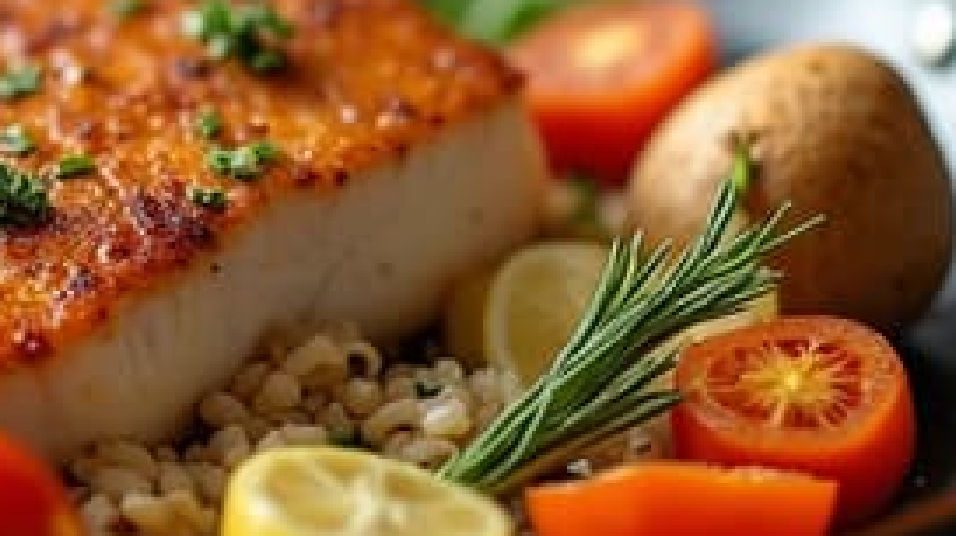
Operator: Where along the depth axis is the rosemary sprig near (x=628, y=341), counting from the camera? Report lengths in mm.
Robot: 646 mm from the camera.
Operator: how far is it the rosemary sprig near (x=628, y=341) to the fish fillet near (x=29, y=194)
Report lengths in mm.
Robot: Close to 88 mm.
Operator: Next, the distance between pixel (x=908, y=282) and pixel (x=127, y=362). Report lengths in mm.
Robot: That's roughly 126 mm.
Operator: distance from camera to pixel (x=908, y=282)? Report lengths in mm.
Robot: It's roughly 703 mm from the lens.
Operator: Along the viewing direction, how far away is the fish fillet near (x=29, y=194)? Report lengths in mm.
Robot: Approximately 673 mm.
